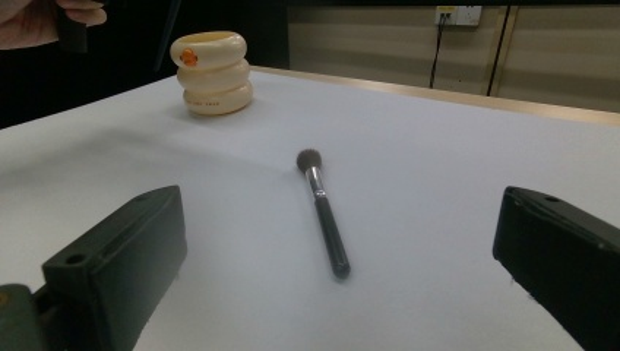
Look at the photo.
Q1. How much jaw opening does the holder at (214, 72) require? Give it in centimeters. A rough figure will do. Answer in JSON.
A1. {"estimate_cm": 10}

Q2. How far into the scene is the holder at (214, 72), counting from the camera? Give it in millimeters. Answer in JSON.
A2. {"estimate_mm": 420}

